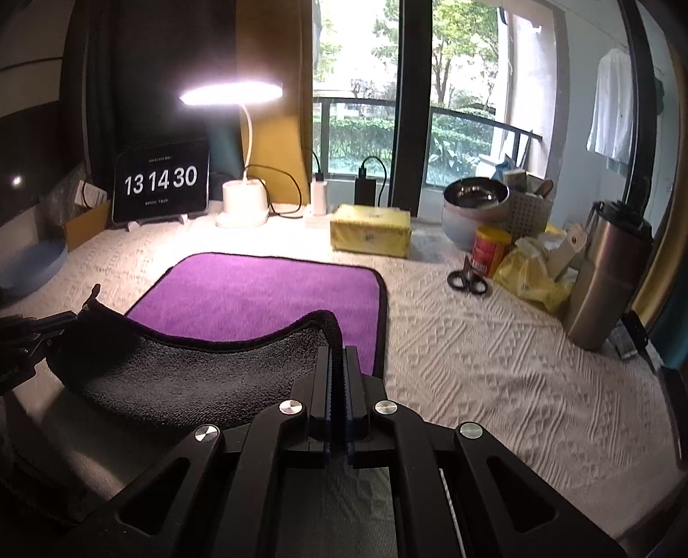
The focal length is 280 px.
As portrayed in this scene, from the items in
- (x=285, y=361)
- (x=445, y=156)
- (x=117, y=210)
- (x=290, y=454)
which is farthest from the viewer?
(x=445, y=156)

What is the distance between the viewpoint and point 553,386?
193 mm

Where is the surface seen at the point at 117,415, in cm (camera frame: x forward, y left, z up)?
(10.7, 13.5, -8.2)

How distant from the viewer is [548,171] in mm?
1613

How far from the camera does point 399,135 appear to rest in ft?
1.918

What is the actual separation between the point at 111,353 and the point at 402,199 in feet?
2.085

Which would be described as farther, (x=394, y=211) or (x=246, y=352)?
(x=394, y=211)

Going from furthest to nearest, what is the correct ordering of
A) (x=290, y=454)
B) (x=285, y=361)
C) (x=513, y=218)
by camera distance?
(x=513, y=218) → (x=285, y=361) → (x=290, y=454)

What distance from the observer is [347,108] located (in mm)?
1812

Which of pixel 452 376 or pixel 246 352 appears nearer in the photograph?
pixel 246 352

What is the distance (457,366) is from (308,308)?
0.164 metres

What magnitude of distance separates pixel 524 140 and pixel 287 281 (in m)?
2.436

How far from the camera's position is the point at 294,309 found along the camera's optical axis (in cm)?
28.8

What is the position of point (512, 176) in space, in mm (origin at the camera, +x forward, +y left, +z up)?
(400, -302, 183)

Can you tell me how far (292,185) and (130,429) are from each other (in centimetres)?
50.6

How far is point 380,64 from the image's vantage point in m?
1.550

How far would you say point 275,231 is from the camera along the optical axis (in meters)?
0.489

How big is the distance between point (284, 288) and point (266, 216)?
263mm

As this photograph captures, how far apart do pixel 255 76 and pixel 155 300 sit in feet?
1.408

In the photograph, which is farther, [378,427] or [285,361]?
[285,361]

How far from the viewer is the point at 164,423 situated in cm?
11.0

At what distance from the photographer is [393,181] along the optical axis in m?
0.637

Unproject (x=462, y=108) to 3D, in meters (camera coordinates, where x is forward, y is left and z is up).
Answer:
(2.040, -1.121, 1.601)
